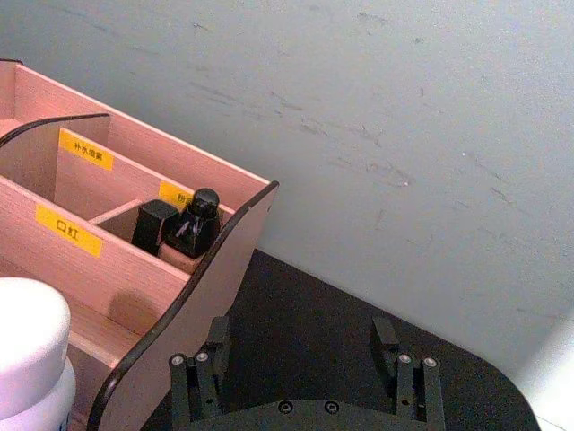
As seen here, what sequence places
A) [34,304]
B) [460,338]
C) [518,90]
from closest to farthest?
[34,304] → [518,90] → [460,338]

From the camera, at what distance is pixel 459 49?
32.7 cm

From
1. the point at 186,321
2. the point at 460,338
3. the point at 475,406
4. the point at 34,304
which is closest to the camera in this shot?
the point at 34,304

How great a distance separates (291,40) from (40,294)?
339mm

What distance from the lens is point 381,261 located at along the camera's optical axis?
423mm

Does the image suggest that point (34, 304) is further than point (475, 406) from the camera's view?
No

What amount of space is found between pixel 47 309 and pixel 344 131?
330 millimetres

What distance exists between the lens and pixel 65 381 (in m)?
0.123

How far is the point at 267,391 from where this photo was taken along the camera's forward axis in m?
0.282

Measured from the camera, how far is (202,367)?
13.3cm

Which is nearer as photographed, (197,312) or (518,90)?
(197,312)

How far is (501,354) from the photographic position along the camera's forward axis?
42.1 cm

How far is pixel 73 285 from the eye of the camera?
0.761 ft

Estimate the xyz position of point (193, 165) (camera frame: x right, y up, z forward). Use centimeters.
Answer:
(-7.8, 4.3, 30.3)

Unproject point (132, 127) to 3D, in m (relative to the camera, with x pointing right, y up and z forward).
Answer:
(-0.134, 0.077, 0.310)

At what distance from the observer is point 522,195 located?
0.356 meters

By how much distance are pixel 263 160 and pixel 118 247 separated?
0.240 meters

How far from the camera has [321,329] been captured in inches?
14.46

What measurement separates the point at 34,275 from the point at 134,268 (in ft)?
0.286

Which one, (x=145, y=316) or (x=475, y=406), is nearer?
(x=145, y=316)

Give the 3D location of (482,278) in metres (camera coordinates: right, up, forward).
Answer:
(0.223, -0.071, 0.396)

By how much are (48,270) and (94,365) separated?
0.349 feet

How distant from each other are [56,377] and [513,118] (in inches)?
15.54
